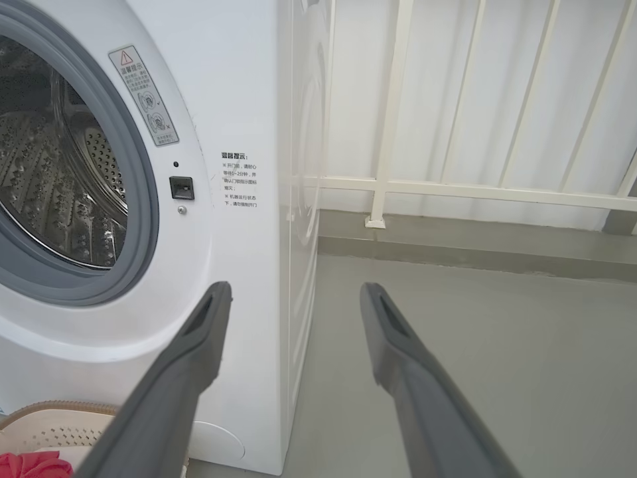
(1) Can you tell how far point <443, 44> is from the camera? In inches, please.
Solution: 46.2 inches
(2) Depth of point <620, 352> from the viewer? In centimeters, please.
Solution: 82.7 centimeters
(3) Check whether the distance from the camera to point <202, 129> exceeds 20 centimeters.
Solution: yes
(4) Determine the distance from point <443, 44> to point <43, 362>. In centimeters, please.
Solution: 138.0 centimeters
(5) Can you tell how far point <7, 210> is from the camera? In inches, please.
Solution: 17.4 inches
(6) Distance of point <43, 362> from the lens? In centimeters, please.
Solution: 41.9 centimeters
